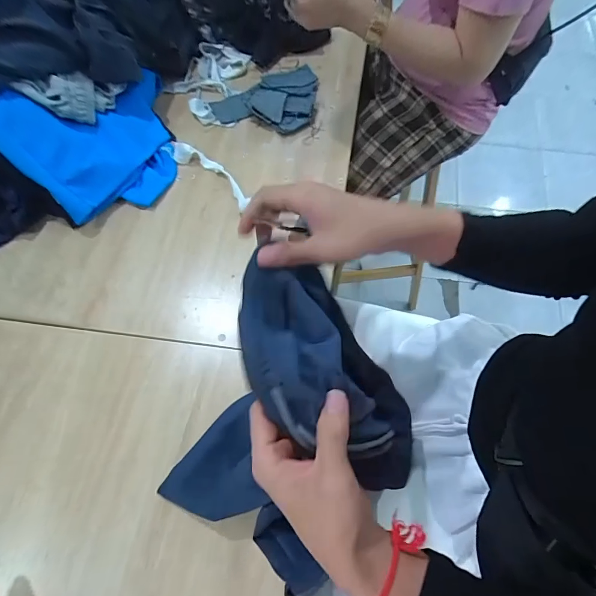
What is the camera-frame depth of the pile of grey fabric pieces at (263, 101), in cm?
73.7
